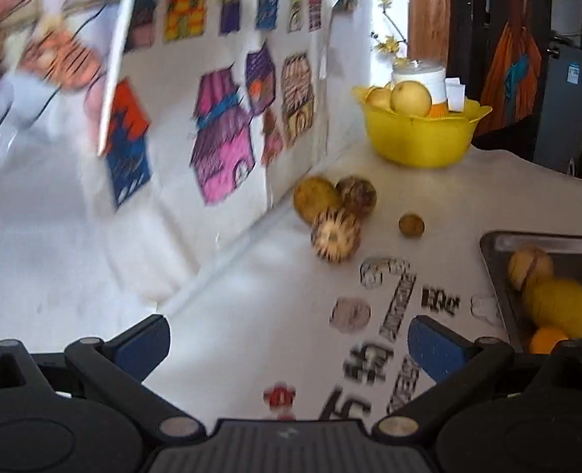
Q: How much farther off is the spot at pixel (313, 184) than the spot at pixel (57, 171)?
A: 22.2 cm
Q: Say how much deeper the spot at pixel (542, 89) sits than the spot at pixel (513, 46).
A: 31.1 cm
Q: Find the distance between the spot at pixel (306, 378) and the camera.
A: 25.7 cm
